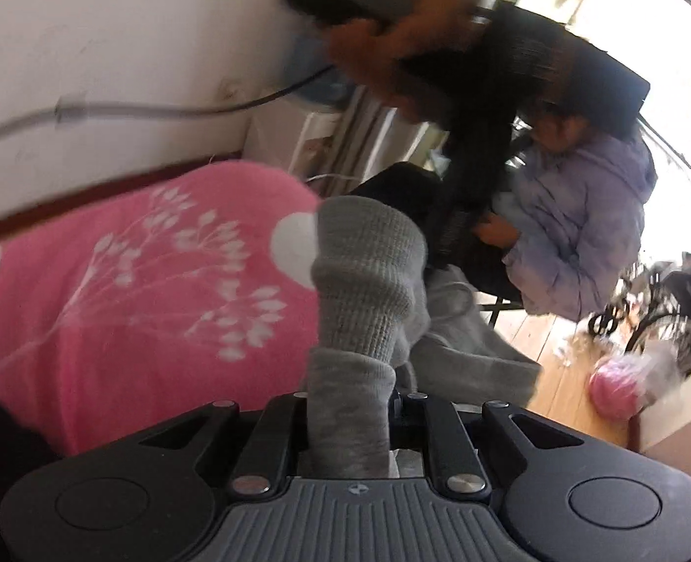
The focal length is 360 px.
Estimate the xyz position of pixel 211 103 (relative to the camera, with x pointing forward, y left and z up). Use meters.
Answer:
(1.064, 0.447, 0.585)

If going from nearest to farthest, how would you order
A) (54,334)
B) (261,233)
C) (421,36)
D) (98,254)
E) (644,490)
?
(644,490) < (421,36) < (54,334) < (98,254) < (261,233)

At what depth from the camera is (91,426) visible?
191mm

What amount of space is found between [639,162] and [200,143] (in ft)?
4.21

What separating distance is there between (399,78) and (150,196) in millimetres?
295

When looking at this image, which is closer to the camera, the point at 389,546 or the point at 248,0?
the point at 389,546

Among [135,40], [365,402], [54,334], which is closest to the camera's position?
[365,402]

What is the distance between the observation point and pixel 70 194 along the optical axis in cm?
90.6

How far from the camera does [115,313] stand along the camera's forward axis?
23.9 cm

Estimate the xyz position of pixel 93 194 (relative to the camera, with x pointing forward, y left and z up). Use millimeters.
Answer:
(952, 803, 279)

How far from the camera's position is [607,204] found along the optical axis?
587mm

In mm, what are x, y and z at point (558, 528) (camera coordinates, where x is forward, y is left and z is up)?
(40, -32, -37)

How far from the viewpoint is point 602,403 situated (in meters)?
1.06

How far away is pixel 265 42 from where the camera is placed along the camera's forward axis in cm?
99.0

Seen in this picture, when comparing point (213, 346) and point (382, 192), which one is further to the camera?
point (382, 192)

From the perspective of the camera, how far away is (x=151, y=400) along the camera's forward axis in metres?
0.21

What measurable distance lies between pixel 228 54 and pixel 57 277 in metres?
1.01

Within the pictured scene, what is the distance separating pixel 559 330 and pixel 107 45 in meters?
1.86

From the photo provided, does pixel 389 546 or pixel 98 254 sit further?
pixel 98 254

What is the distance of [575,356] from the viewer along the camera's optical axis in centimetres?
126.0

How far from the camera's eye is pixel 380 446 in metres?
0.08

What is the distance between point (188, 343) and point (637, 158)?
31.95 inches

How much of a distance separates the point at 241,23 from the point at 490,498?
3.979 ft
